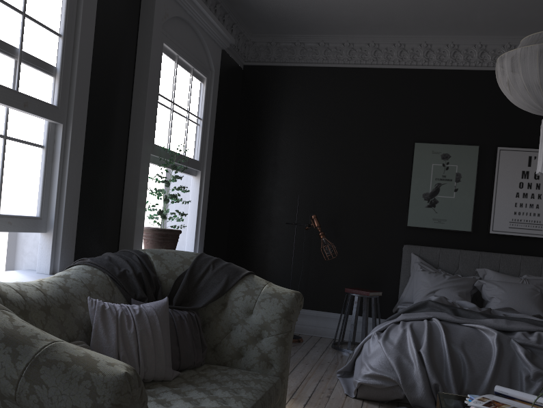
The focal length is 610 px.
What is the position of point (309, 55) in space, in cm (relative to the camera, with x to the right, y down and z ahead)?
(50, -194, 807)

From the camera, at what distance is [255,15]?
7466 millimetres

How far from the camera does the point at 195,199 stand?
6631mm

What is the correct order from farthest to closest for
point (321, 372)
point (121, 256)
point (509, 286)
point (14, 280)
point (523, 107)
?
1. point (509, 286)
2. point (321, 372)
3. point (523, 107)
4. point (121, 256)
5. point (14, 280)

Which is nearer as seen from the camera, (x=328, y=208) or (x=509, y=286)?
(x=509, y=286)

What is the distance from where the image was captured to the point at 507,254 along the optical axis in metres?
7.33

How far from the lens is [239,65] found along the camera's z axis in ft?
26.7

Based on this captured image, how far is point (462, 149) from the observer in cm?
759

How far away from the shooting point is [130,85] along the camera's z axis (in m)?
5.08

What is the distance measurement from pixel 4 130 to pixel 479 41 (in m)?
5.99

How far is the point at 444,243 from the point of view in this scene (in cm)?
762

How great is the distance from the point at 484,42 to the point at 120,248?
204 inches

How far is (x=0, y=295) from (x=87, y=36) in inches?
84.6

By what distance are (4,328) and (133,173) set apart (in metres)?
3.54

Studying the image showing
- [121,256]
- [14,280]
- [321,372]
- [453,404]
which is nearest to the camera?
[453,404]

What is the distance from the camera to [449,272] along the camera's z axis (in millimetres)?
7414

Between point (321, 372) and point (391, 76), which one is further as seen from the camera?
point (391, 76)

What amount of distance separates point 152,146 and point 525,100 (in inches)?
118

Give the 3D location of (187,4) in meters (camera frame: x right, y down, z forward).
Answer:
(-0.78, -1.85, 5.68)

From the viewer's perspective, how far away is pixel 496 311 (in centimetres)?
621

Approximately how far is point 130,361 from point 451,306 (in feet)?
11.4

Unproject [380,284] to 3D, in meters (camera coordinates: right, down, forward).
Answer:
(1.39, 1.03, 7.75)
